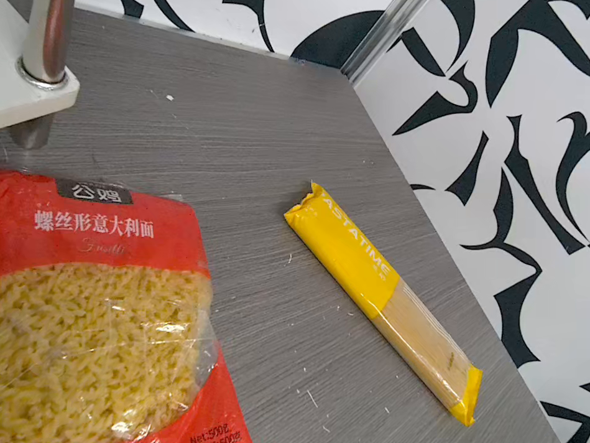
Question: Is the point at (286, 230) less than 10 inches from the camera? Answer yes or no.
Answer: no

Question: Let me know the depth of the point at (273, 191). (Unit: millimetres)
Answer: About 493 millimetres.

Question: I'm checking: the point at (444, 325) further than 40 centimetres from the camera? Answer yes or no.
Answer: yes

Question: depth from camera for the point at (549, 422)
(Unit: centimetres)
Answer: Estimated at 58.7 centimetres.

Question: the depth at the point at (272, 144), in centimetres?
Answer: It's about 54.3 centimetres away.

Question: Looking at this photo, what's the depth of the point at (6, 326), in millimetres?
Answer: I'd say 233 millimetres.

